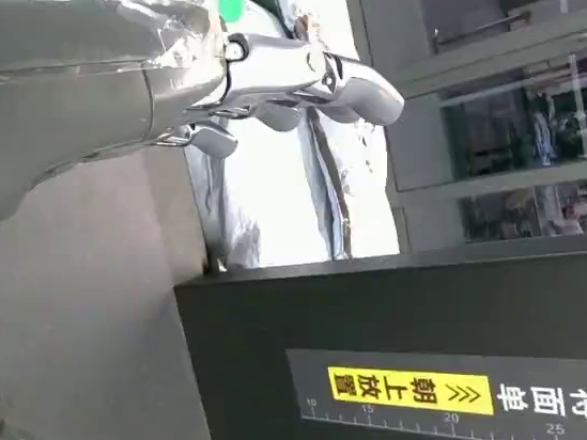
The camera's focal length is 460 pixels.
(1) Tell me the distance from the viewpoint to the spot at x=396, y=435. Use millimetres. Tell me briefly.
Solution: The spot at x=396, y=435 lies at roughly 255 millimetres from the camera.
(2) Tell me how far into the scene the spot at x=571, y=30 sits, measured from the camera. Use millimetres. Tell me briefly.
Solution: The spot at x=571, y=30 appears at a camera distance of 1733 millimetres.
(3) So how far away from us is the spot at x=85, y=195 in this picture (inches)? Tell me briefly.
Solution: The range from the camera to the spot at x=85, y=195 is 11.2 inches.
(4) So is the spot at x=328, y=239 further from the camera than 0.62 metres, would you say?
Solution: No.
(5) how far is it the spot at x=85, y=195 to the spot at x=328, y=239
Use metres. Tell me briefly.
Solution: Between the spot at x=85, y=195 and the spot at x=328, y=239, the distance is 0.237 metres.
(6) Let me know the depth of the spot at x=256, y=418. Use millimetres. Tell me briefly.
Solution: Measured from the camera, the spot at x=256, y=418 is 310 millimetres away.
